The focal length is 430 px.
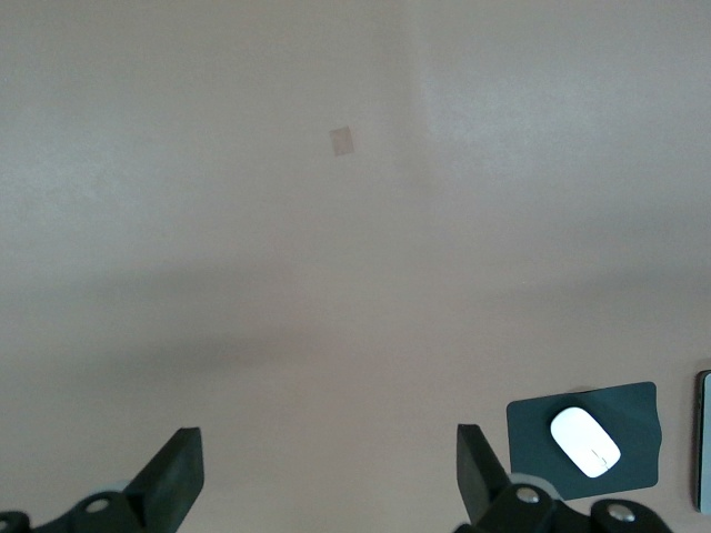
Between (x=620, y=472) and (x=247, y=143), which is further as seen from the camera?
(x=620, y=472)

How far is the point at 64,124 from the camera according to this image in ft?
1.568

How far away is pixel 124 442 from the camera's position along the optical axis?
1.803 feet

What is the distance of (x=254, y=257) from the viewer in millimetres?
515

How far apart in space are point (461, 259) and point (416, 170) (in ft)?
0.398

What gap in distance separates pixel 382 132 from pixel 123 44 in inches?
11.78

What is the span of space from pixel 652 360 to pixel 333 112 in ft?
1.704

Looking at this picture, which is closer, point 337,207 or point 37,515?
point 337,207

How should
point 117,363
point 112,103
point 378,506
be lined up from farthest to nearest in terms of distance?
point 378,506 > point 117,363 > point 112,103

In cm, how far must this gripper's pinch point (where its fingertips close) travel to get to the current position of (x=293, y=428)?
42.5

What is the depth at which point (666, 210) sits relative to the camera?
530 mm

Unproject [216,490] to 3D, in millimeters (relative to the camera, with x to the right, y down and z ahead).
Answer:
(-190, 291, 568)

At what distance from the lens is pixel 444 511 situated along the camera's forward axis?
59.2cm

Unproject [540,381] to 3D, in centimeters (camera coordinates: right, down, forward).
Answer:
(23.8, 14.5, 56.3)

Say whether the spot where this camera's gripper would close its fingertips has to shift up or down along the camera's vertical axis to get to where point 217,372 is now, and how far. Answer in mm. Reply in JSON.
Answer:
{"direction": "down", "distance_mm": 65}

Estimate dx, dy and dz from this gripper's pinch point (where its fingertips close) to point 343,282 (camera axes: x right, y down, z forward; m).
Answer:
(-0.008, -0.049, 0.362)

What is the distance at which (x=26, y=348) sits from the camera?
0.521 metres

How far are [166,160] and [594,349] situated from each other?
58.0cm

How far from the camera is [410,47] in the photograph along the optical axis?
0.482 m

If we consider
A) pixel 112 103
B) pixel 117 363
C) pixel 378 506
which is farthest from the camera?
pixel 378 506

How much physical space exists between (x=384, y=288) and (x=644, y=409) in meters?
0.394

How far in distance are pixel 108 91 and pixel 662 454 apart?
2.766 ft

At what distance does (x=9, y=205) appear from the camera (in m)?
0.490

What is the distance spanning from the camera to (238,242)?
0.511 m

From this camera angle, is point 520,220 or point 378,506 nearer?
point 520,220

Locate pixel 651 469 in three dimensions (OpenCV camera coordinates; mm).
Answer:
(407, 276, 594)

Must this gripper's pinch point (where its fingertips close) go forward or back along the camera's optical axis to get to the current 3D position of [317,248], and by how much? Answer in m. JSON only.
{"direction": "forward", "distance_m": 0.353}
